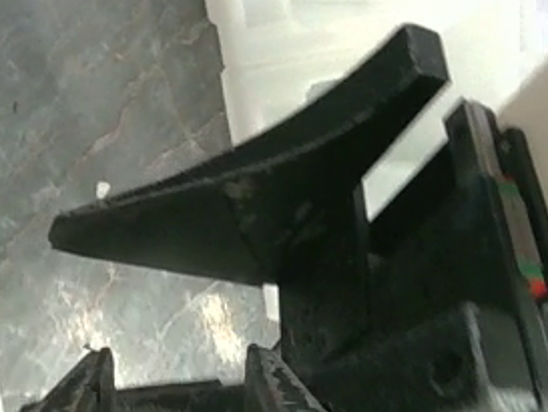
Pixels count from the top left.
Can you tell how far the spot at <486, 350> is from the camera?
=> Maybe 15.4 centimetres.
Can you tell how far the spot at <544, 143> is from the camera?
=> Maybe 18.5 centimetres.
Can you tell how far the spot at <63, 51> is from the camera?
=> Maybe 26.9 centimetres.
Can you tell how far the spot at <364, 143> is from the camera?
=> Maybe 21.2 centimetres.
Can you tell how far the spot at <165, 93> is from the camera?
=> Maybe 31.9 centimetres.
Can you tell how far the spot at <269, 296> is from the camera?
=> Maybe 39.6 centimetres.
